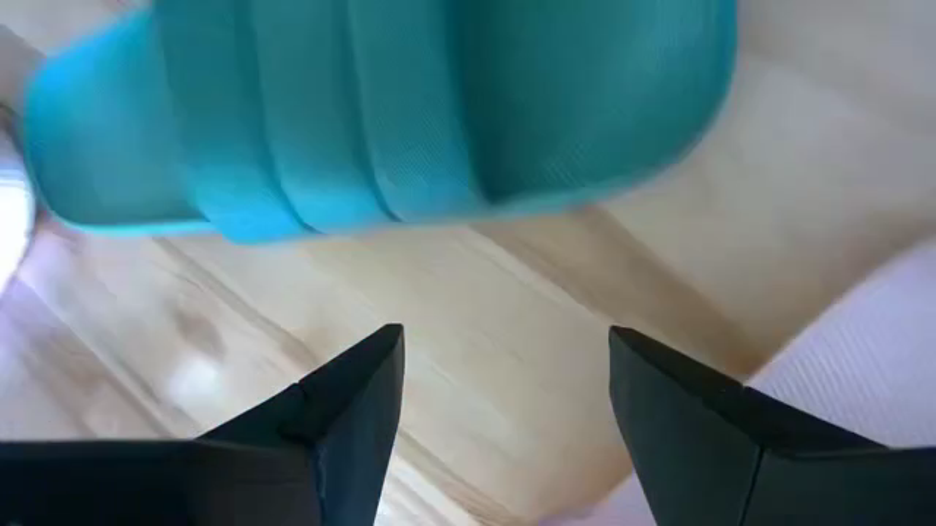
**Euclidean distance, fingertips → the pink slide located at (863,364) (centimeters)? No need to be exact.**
roughly 9 cm

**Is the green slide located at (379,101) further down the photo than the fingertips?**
no

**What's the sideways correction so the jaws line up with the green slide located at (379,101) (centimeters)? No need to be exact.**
left by 3 cm

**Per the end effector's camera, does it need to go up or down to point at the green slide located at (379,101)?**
up

